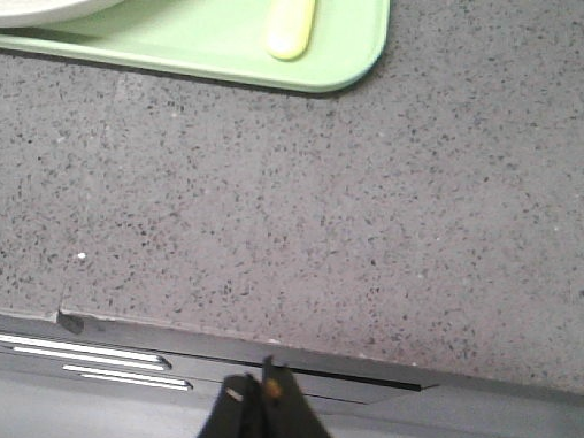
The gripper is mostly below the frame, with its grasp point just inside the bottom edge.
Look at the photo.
Input: Work out how much the end effector should move sideways and vertically to point at the light green tray at [210, 39].
Output: left: 24mm, up: 76mm
Input: How far is the light green tray at [210, 39] in front of your fingers, counting only the direction they point?
Output: 216mm
